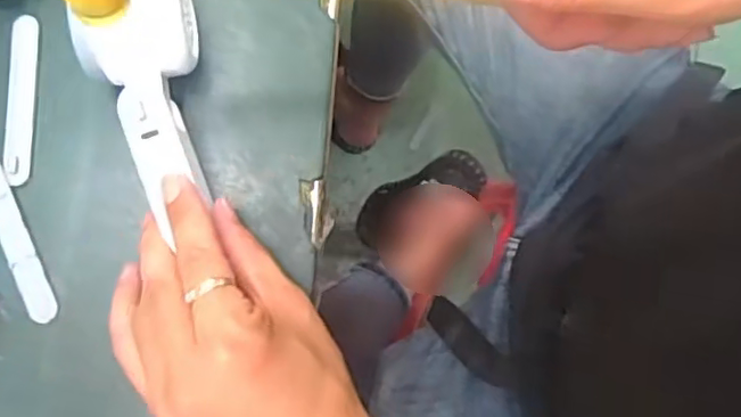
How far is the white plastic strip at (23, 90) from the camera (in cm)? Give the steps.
Edges: (27, 14), (15, 187)
True size ≈ 9.5 cm
Apparent size = √((27 − 15)² + (187 − 14)²) = 173 px
Focal length ≈ 680 px
Depth = focal length × true size / apparent size = 680 × 9.5 / 173 = 37.3 cm
